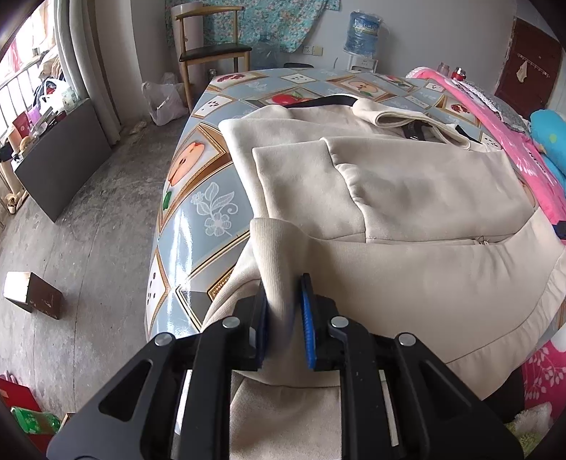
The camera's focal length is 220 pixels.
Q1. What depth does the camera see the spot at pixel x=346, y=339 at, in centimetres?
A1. 6.7 cm

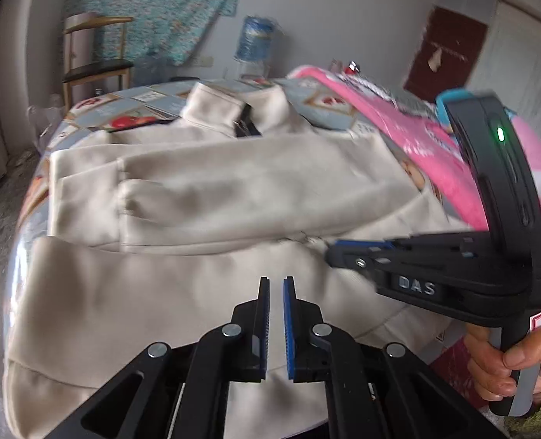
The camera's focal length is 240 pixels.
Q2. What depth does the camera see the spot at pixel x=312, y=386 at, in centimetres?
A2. 11.3 cm

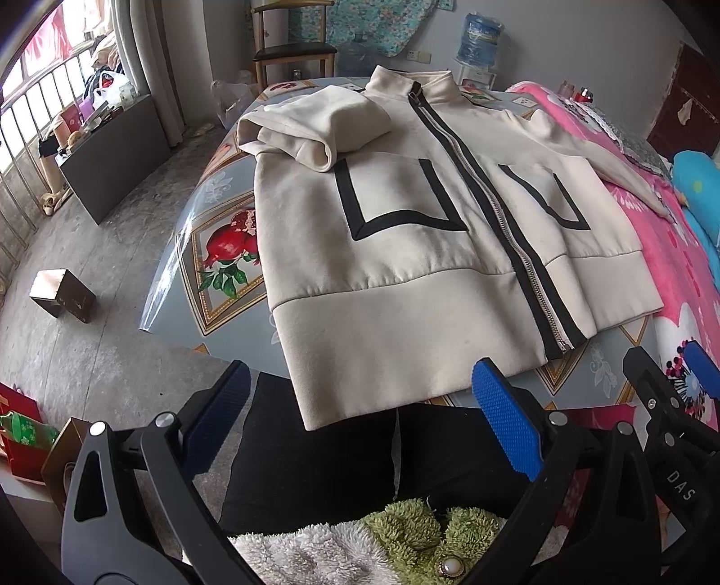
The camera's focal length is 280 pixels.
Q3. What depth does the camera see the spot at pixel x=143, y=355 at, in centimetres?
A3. 64.1 cm

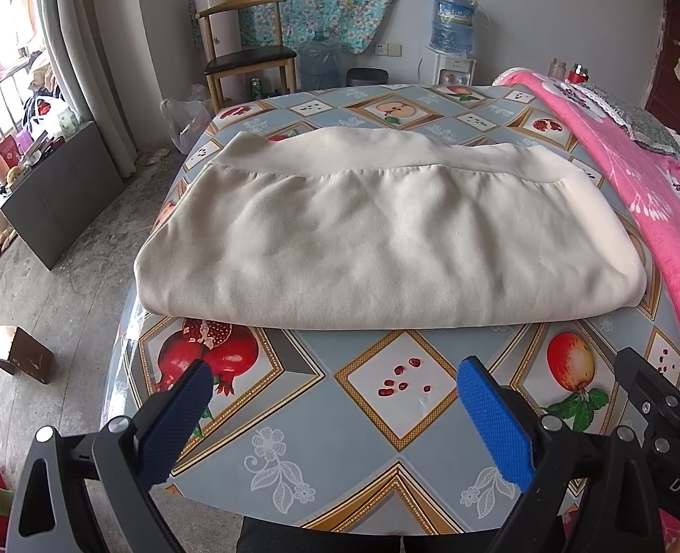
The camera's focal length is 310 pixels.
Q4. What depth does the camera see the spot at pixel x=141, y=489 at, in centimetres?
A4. 4.1 cm

